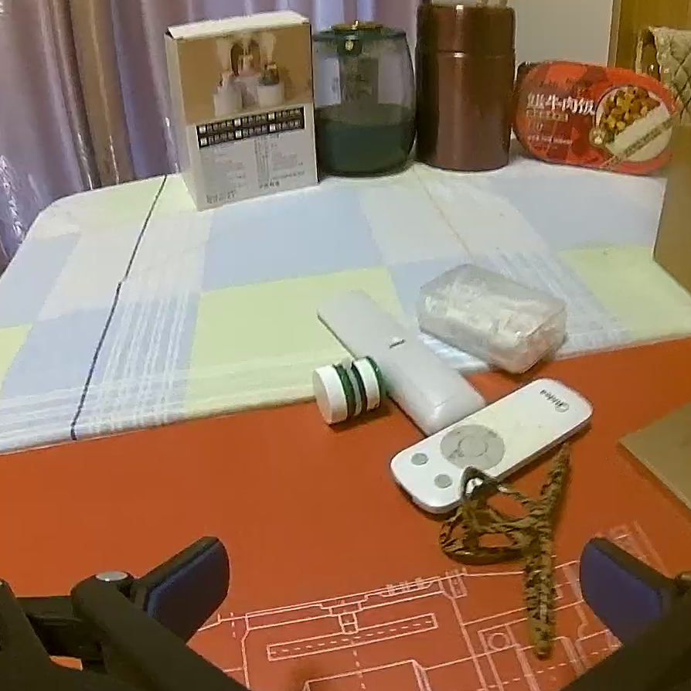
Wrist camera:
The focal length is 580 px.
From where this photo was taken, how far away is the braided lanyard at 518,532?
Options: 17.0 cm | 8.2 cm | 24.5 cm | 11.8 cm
24.5 cm
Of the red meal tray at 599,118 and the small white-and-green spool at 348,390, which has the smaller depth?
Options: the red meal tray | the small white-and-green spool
the small white-and-green spool
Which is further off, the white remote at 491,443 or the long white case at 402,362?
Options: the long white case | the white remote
the long white case
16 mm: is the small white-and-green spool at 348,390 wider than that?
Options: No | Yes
Yes
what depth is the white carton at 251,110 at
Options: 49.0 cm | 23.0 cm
49.0 cm
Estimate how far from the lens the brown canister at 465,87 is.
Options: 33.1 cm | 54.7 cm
54.7 cm
